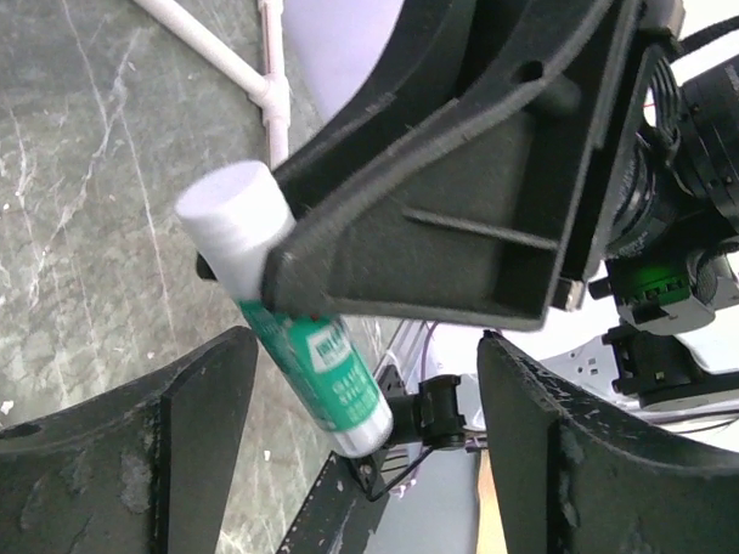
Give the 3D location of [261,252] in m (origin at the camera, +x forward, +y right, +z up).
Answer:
(0.099, -0.020, 0.005)

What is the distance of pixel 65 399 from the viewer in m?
0.357

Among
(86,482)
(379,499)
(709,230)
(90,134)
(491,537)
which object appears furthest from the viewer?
(491,537)

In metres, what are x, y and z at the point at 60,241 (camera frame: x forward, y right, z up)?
(0.381, -0.222, 0.026)

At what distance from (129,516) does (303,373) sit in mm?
45

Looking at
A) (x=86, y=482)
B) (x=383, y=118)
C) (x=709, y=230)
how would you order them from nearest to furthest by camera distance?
(x=86, y=482) → (x=383, y=118) → (x=709, y=230)

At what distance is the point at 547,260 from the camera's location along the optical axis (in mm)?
136

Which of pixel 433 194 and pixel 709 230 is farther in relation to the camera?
pixel 709 230

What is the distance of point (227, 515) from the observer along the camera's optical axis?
1.488ft

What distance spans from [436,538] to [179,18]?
0.769 m

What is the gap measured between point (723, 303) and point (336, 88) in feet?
2.291

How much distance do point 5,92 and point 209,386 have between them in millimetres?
376

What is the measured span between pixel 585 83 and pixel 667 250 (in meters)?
0.142

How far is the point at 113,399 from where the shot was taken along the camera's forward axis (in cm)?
9.4

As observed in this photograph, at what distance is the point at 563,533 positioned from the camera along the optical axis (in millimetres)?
76

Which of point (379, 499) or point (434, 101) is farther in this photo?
point (379, 499)

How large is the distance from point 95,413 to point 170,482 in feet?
0.058

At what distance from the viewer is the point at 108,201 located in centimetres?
42.8

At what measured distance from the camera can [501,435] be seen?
115 millimetres

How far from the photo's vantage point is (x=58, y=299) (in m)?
0.370

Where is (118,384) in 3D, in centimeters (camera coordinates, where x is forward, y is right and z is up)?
(39.4, -18.6, -8.0)

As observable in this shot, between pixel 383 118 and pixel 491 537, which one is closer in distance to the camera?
pixel 383 118

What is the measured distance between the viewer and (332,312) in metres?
0.107
